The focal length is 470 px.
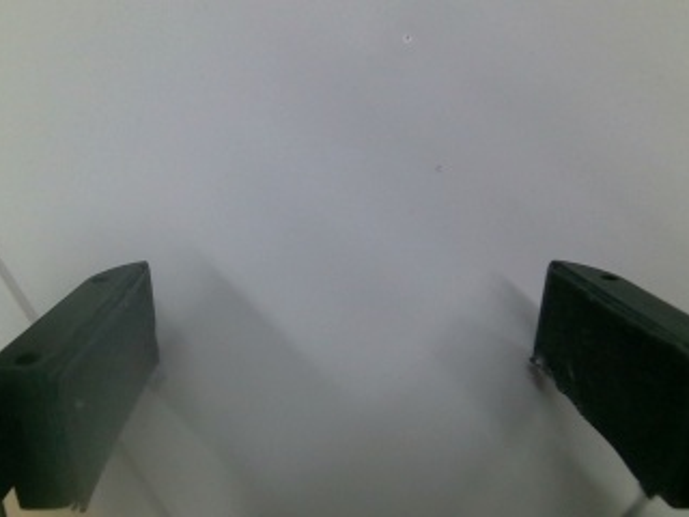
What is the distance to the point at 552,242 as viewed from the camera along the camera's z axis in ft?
0.464

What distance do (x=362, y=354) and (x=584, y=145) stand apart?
3.96 inches

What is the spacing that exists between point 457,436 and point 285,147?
0.095 metres

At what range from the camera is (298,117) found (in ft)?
0.498

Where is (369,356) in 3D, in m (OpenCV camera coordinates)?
(0.006, 0.026, 0.123)

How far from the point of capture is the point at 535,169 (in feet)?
0.496

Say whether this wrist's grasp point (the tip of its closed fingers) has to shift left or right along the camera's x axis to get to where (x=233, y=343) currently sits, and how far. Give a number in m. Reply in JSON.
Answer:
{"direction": "left", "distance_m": 0.028}

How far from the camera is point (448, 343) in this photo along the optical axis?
0.416 ft

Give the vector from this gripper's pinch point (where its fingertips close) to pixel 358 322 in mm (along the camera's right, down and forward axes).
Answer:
(4, 11, 14)

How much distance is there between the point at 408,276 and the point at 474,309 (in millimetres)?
20

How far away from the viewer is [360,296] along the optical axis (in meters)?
0.130

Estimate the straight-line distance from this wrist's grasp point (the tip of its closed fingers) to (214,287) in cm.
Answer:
3.7

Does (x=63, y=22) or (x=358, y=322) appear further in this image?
(x=63, y=22)

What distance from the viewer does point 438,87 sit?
0.160m

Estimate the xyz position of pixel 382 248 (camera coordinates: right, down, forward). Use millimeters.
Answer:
(10, -3, 136)

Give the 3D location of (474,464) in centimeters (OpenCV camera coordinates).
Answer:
(3.1, 4.9, 11.5)

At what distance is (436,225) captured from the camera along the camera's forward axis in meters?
0.141

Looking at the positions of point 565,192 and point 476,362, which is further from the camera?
point 565,192

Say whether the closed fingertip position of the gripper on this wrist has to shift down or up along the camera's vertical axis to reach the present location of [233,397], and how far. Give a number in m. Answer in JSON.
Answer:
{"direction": "down", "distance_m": 0.028}

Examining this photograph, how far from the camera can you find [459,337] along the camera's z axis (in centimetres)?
12.8

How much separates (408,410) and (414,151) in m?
0.078

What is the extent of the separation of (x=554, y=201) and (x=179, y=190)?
0.115 m

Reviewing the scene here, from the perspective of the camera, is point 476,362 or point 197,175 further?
point 197,175

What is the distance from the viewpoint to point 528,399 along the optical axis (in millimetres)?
123
